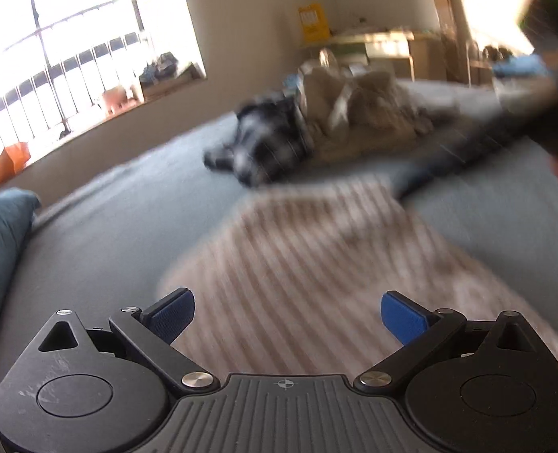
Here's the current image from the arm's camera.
The desk located at [374, 50] is how far from the spot at [303, 261] in cm? A rough figure will do.
=> About 163 cm apart.
Would the desk located at [374, 50] be farther from the viewpoint than the fluffy pink-and-white checked sweater located at [306, 263]? Reply YES or NO.
=> YES
Distance of the dark plaid shirt located at [262, 147] from the lens in cm? A rough figure will do.
=> 46 cm, roughly.
Not the pixel distance, the real one: how far is the crumpled beige garment located at [358, 119] from the fluffy pink-and-white checked sweater located at [306, 263] in cm? A rough figure will do.
=> It's about 34 cm.
How far away does the spot at [421, 123] sit from the point where this was shot in cm? A rough figure will do.
=> Close to 49 cm.
At what distance from the camera does the crumpled beige garment located at [358, 119] appear in cm? A rough figure will do.
=> I'd say 46 cm.
I wonder if the spot at [126, 217] is further away from the camera than the spot at [225, 10]. Reply YES or NO.
=> NO
Compare the depth of the spot at [518, 184] and the spot at [303, 261]; which is closer to the camera?
=> The nearer one is the spot at [303, 261].
